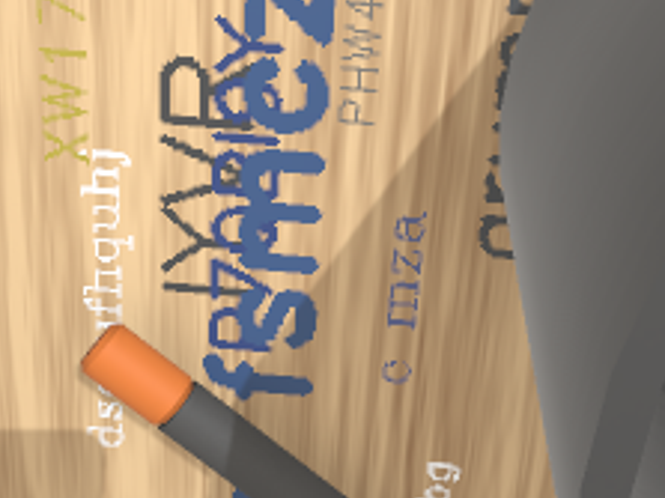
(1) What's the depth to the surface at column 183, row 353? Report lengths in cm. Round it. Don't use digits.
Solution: Seventeen centimetres.
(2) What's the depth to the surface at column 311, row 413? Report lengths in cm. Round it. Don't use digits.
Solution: Seventeen centimetres.
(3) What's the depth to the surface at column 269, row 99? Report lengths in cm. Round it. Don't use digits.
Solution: Fifteen centimetres.
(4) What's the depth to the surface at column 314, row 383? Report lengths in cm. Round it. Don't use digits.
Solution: Seventeen centimetres.
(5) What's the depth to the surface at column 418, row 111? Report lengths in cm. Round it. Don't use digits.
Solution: Fifteen centimetres.
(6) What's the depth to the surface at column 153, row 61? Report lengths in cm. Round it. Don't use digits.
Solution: Fifteen centimetres.
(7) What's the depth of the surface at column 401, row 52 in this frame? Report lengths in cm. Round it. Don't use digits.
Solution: Fifteen centimetres.
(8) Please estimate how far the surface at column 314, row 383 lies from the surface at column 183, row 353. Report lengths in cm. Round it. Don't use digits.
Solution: Two centimetres.
